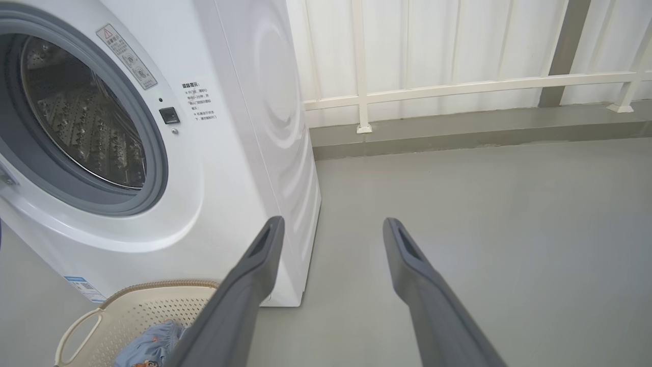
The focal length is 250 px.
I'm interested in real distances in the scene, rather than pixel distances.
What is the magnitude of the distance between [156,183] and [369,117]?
0.872 metres

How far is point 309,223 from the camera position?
24.49 inches

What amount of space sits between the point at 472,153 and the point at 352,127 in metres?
0.467

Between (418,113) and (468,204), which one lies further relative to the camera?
(418,113)

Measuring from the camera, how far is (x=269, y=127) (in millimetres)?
395

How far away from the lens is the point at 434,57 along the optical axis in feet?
2.951

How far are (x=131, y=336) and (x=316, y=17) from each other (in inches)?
39.28

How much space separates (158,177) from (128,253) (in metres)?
0.195

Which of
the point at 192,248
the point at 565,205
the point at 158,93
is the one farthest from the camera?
the point at 565,205

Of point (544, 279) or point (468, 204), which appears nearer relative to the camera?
point (544, 279)

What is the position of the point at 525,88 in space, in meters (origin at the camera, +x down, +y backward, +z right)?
(-0.360, -0.916, 0.760)

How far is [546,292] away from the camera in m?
0.442

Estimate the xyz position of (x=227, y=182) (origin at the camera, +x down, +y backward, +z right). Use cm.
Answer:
(-0.2, -34.0, -13.0)

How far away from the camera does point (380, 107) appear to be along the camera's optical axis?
3.441 feet

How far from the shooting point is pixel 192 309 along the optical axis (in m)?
0.501

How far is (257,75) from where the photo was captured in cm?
35.6

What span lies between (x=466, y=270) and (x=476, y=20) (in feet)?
2.711

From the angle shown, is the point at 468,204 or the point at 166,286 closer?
the point at 166,286

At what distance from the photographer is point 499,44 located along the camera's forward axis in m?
0.862

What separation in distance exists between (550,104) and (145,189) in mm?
1380

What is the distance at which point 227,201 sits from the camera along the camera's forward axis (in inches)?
14.14

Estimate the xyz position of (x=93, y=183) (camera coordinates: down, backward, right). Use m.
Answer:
(-0.002, -0.450, -0.425)

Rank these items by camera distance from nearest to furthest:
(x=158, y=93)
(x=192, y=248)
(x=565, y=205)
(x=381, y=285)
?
1. (x=158, y=93)
2. (x=192, y=248)
3. (x=381, y=285)
4. (x=565, y=205)
